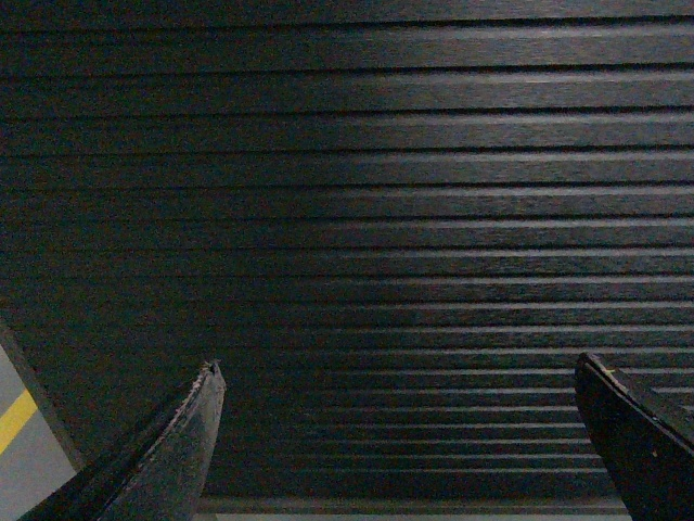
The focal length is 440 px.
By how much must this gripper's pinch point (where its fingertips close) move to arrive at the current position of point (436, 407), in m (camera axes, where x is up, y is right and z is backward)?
(-0.096, 0.057, -0.266)

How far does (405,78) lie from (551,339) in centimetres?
21.7

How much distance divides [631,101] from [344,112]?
0.16 meters

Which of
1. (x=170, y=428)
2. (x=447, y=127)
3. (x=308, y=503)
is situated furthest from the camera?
(x=308, y=503)

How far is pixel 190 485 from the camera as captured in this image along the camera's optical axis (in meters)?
0.08

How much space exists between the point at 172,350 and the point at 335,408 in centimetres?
14.1

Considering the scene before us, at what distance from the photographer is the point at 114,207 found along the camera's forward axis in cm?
25.7

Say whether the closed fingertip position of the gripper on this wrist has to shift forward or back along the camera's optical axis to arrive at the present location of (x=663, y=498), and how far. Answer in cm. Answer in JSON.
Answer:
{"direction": "back", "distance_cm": 2.9}

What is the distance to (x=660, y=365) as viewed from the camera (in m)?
0.29

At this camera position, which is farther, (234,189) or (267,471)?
(267,471)

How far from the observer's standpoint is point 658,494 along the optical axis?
0.07 m

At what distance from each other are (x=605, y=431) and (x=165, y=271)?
26.5 cm

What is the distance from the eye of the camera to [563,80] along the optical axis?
242 mm

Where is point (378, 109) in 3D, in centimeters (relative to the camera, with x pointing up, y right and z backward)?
(9.2, 1.2, -25.0)

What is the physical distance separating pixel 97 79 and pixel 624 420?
0.955 feet

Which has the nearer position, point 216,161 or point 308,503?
point 216,161

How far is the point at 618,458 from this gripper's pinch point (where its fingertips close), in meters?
0.05

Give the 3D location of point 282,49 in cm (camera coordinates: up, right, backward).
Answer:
(11.7, -4.1, -23.2)

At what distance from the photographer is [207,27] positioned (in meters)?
0.23

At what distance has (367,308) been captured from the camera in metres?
0.32

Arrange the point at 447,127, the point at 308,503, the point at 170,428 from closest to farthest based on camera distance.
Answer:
1. the point at 170,428
2. the point at 447,127
3. the point at 308,503

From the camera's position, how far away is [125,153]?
0.886 feet

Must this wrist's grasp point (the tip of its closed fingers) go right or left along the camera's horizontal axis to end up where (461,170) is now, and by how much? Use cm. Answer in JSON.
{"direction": "right", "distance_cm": 5.4}

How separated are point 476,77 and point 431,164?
0.176 feet

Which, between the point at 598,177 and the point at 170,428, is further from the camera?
the point at 598,177

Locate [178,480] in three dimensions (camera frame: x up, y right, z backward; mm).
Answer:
(-37, -31, -74)

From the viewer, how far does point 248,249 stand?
0.29 m
